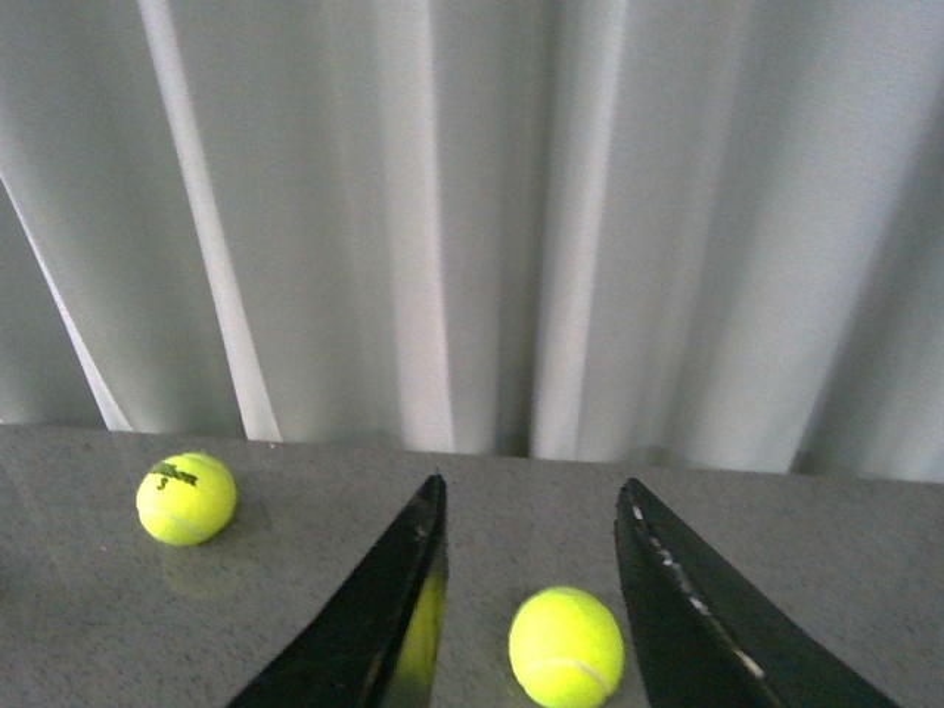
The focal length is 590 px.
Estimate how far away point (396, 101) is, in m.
0.39
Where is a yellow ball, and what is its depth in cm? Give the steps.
Pixel: (565, 640)
Opposite edges: (509, 647), (623, 647)
Span in the image = 623 - 509 = 114 px
Real span ≈ 6.5 cm
Distance from the camera = focal length × real span / span in the image = 590 × 6.5 / 114 = 33.6 cm
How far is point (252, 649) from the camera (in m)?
0.39
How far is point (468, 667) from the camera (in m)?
0.37
